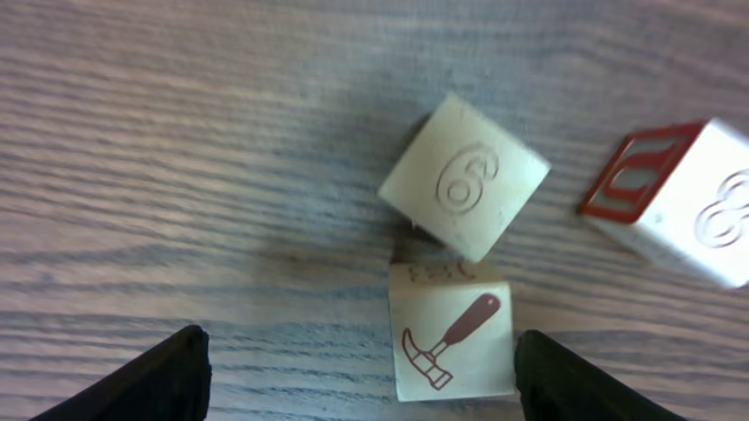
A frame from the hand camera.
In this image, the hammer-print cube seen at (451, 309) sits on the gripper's right.
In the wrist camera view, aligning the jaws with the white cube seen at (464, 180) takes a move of 0.9 inches right and 1.6 inches up.
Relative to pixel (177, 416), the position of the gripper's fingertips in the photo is higher.
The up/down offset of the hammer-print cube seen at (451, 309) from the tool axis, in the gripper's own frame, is 0.4 inches up.
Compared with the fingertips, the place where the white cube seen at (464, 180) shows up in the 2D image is higher.
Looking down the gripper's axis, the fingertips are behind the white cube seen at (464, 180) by 0.5 inches.
